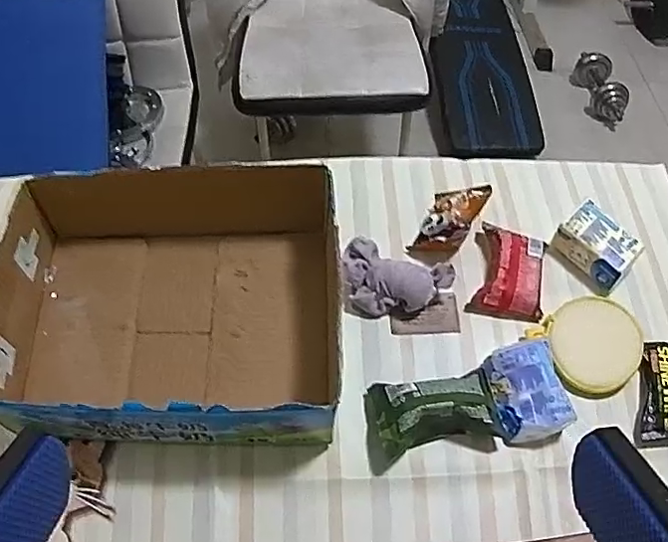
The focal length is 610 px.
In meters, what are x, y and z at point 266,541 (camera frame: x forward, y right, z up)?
(0.490, -0.057, -0.235)

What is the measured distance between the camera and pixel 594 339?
59.6cm

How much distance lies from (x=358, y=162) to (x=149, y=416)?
15.76 inches

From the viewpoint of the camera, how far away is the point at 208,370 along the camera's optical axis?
0.57 meters

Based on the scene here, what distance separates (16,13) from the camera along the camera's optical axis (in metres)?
0.92

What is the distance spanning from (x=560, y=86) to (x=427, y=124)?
52.5 cm

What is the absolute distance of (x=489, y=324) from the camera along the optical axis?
0.61m

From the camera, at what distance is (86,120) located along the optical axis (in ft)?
3.27

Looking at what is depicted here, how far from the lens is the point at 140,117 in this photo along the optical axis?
1.13 metres

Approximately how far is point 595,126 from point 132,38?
1.37 m

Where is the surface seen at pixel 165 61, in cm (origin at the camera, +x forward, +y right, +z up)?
(113.9, -33.6, 42.0)

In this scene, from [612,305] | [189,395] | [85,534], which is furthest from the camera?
[612,305]

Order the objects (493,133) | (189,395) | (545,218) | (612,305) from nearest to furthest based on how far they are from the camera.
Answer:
(189,395) → (612,305) → (545,218) → (493,133)

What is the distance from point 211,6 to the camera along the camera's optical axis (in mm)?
1359

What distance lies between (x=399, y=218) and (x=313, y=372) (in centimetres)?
21.0

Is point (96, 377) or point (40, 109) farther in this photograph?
point (40, 109)

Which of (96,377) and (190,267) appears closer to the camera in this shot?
(96,377)

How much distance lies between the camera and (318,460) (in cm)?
53.1

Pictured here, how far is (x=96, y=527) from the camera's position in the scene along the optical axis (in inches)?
19.14

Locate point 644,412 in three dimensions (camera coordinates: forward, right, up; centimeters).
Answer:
(55.2, 31.6, -14.5)

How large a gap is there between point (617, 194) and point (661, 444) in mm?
318

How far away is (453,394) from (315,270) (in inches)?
7.64

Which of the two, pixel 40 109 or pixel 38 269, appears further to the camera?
pixel 40 109
